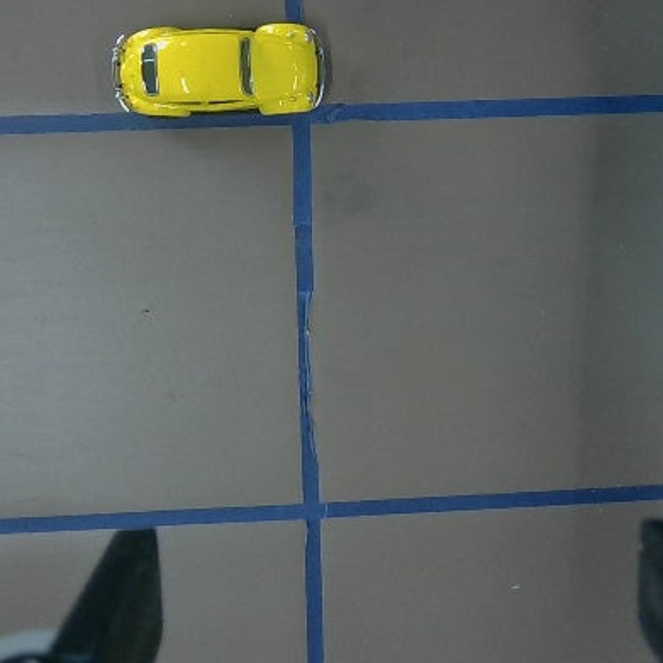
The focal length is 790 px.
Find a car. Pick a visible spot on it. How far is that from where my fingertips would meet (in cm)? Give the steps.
Where the fingertips would meet: pixel (393, 540), depth ~ 16.0 cm
Car: pixel (172, 73), depth ~ 40.5 cm
Ahead = object depth - fingertip depth = 40.5 - 16.0 = 24.5 cm
Right of the fingertips ~ -9.6 cm
Down from the fingertips ~ -15.1 cm
Distance = sqrt(ahead**2 + right**2 + down**2) = sqrt(24.5**2 + (-9.6)**2 + (-15.1)**2) = 30.3 cm
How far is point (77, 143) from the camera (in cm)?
44.4
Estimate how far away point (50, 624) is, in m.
0.491
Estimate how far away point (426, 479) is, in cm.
48.6
